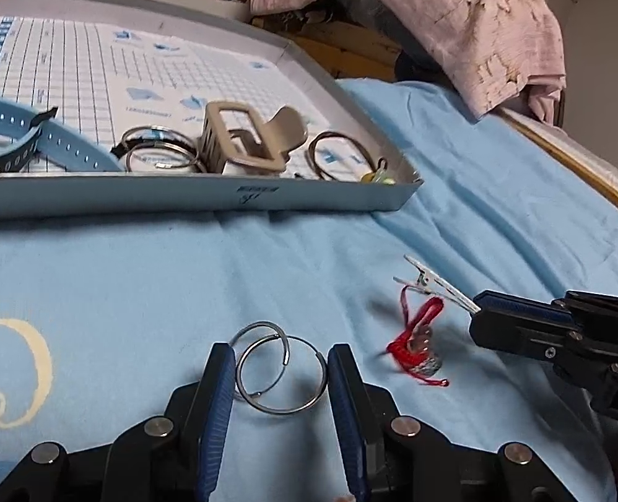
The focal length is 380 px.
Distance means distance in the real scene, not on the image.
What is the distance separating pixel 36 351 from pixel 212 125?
0.147 m

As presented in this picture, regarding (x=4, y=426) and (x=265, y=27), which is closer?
(x=4, y=426)

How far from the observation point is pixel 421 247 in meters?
0.258

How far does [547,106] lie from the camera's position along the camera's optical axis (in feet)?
2.486

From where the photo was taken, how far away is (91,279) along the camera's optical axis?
129 mm

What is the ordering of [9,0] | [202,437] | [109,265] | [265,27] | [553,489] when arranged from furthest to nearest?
[265,27] > [9,0] > [109,265] > [202,437] > [553,489]

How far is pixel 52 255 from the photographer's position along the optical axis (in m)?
0.126

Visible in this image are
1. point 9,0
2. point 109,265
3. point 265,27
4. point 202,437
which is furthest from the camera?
point 265,27

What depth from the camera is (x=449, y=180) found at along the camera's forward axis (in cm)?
33.1

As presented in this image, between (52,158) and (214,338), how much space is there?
0.118 metres

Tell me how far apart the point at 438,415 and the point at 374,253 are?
0.111 m

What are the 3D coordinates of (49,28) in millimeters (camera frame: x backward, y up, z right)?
(-215, 183, -204)

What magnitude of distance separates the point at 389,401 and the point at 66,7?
1.227ft

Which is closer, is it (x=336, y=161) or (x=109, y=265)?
(x=109, y=265)

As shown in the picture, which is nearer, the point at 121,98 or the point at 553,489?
the point at 553,489

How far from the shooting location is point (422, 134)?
406 millimetres

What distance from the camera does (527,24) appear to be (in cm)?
52.3

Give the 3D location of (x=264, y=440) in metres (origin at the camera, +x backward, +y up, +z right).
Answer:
(-0.108, -0.059, -0.013)

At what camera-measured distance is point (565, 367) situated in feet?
0.418

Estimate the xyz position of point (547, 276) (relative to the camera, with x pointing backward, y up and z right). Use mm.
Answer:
(-249, -19, 182)

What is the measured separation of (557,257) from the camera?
25.5 cm

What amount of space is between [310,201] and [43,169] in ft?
0.495

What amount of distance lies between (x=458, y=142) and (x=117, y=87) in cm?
35.6
